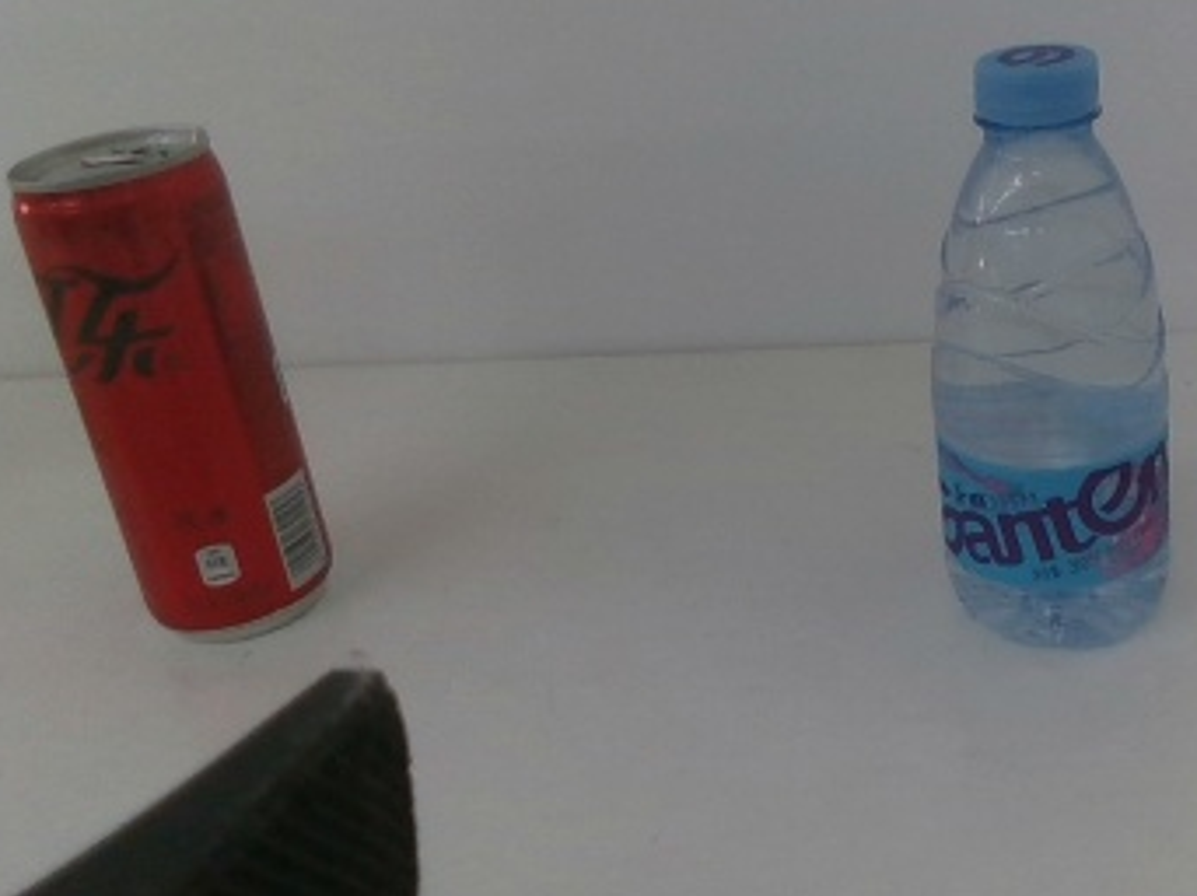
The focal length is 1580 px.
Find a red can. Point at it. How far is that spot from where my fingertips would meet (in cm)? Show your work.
Where the fingertips would meet: at (896, 786), depth ≈ 11.9 cm
Red can: at (127, 225), depth ≈ 42.3 cm
Ahead = object depth - fingertip depth = 42.3 - 11.9 = 30.4 cm
Right of the fingertips ≈ -18.8 cm
Down from the fingertips ≈ -6.8 cm
Total distance = sqrt(ahead^2 + right^2 + down^2) = sqrt(30.4^2 + (-18.8)^2 + (-6.8)^2) = 36.4 cm
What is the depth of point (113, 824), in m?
0.413
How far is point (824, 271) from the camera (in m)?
0.648
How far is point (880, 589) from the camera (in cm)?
48.1
